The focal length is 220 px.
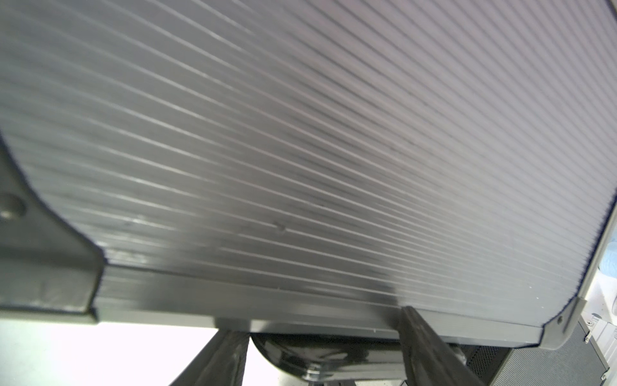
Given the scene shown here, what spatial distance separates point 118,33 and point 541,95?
0.140m

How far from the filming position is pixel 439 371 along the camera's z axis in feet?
0.206

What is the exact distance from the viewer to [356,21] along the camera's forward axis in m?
0.062

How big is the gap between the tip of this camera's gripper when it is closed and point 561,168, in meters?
0.130

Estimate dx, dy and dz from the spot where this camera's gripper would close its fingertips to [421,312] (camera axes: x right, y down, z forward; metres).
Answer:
(0.061, 0.012, 0.026)

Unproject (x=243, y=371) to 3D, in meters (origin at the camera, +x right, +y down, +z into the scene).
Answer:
(-0.027, 0.066, 0.085)

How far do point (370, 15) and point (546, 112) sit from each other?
0.280 feet

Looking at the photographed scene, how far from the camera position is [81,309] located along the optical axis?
0.067m

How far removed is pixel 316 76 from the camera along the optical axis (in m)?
0.064

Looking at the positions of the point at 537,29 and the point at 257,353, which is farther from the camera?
the point at 257,353

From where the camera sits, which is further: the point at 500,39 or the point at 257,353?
the point at 257,353

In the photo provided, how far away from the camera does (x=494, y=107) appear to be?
81mm

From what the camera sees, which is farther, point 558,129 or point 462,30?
point 558,129

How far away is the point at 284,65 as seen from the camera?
0.061m

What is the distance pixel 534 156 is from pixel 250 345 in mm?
198

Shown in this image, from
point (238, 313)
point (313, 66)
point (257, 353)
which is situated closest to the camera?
point (313, 66)

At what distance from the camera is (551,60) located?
81 mm

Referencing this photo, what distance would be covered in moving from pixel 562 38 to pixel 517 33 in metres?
0.020

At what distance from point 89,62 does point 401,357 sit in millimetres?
161

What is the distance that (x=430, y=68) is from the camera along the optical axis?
71 mm

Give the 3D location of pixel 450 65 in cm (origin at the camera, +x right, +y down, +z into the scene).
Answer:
(4.6, -4.0, 7.2)

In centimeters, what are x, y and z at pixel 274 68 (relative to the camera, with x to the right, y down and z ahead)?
(-1.0, -3.3, 6.0)

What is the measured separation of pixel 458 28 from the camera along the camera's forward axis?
6.8 centimetres

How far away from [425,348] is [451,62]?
0.291 feet

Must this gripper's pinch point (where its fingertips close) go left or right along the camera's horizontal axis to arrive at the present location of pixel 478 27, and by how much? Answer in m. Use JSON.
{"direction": "right", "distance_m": 0.053}

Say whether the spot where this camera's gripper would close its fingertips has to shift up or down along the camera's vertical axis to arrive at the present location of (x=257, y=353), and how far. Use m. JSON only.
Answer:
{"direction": "down", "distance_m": 0.059}

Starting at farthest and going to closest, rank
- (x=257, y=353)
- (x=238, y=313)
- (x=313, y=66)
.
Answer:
1. (x=257, y=353)
2. (x=238, y=313)
3. (x=313, y=66)
